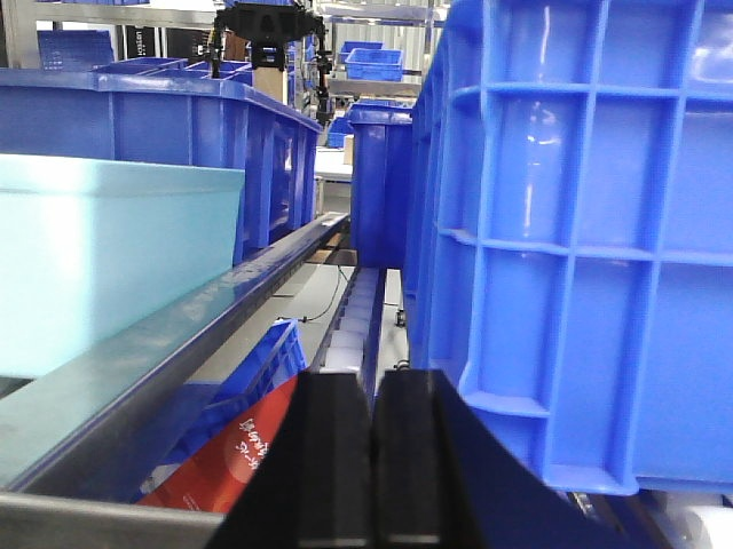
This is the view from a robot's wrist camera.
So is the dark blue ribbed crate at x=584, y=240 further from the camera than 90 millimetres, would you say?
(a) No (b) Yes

(b)

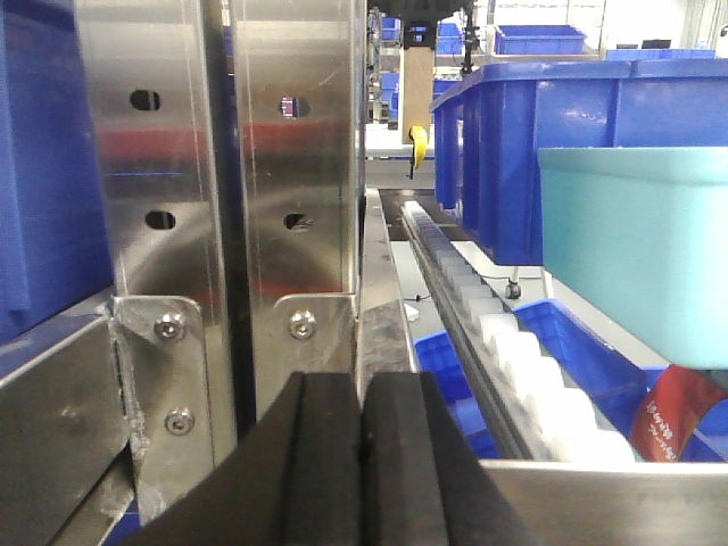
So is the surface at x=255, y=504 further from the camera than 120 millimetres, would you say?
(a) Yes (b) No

(b)

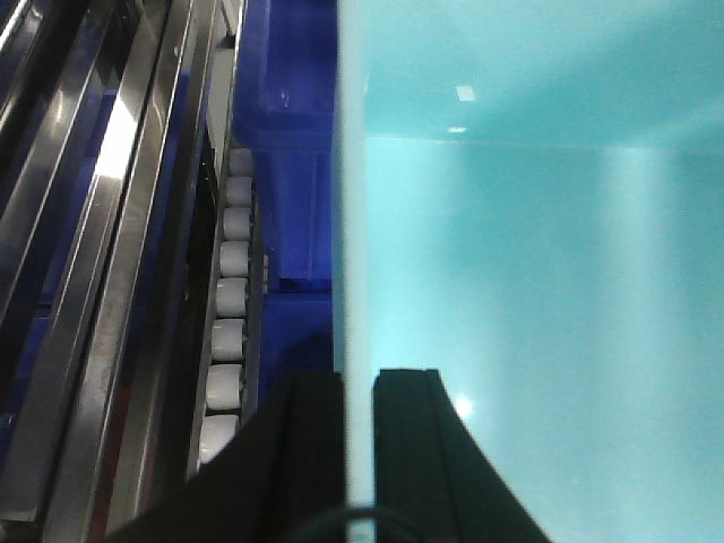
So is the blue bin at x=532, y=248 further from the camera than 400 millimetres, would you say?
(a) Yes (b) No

(b)

